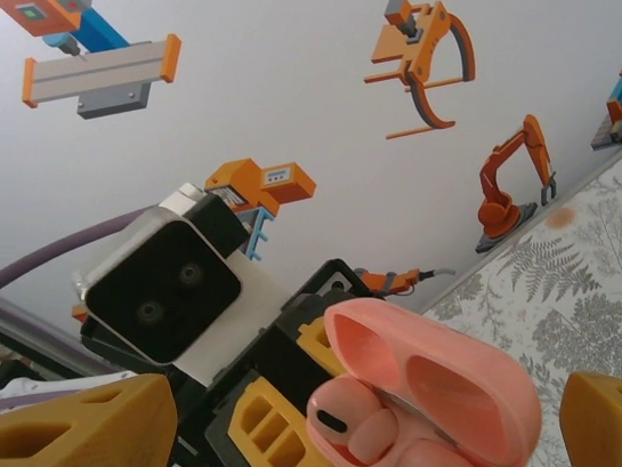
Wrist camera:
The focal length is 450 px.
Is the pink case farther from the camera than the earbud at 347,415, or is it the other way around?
the earbud
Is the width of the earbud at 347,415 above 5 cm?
no
